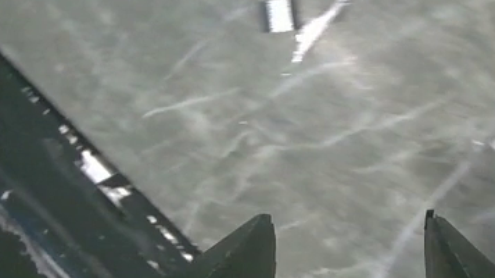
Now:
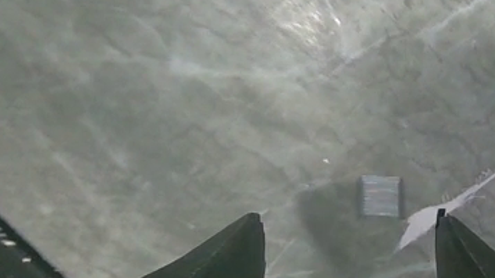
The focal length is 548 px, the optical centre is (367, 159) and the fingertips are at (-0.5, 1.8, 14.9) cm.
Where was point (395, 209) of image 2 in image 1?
[290, 23]
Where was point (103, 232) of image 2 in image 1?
[97, 80]
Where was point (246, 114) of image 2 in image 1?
out of view
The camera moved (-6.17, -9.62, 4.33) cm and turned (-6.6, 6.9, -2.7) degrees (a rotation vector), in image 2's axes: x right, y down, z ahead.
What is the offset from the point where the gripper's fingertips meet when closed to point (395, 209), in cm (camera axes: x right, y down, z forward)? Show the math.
Match in image 1: (290, 23)
Lens distortion: small
With the camera's turn undone = (290, 23) rotated by (6.6, -6.9, 2.7) degrees = (225, -56)
Disparity in y = -56 − 209 = -265 px
Pixels from centre = -56 − 159 = -215 px
Depth = (focal length × move down − pixels from centre × move ahead) / disparity = (548 × (-9.62) − (-215) × 4.33) / (-265) = (-5271.76 − (-930.95)) / (-265) = -4340.81 / (-265) = 16.4 cm
Right of the camera = (x − centre x) × depth / focal length = (395 − 367) × 16.4 / 548 = 0.8 cm
Down from the camera = (y − centre y) × depth / focal length = (209 − 159) × 16.4 / 548 = 1.5 cm
Offset = (right, down, depth) − fingertips = (0.8, 1.5, 16.4) − (-0.5, 1.8, 14.9) = (1.3, -0.3, 1.5) cm
Between the fingers? maybe
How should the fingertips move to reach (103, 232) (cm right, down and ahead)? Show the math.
Match in image 1: (97, 80)
Lens distortion: small
With the camera's turn undone = (97, 80) rotated by (6.6, -6.9, 2.7) degrees = (7, -10)
Disparity in y = -10 − 232 = -242 px
Pixels from centre = -10 − 159 = -169 px
Depth = (focal length × move down − pixels from centre × move ahead) / disparity = (548 × (-9.62) − (-169) × 4.33) / (-242) = (-5271.76 − (-731.77)) / (-242) = -4539.99 / (-242) = 18.8 cm
Right of the camera = (x − centre x) × depth / focal length = (103 − 367) × 18.8 / 548 = -9.1 cm
Down from the camera = (y − centre y) × depth / focal length = (232 − 159) × 18.8 / 548 = 2.5 cm
Offset = (right, down, depth) − fingertips = (-9.1, 2.5, 18.8) − (-0.5, 1.8, 14.9) = (-8.6, 0.7, 3.9) cm
Between the fingers? no
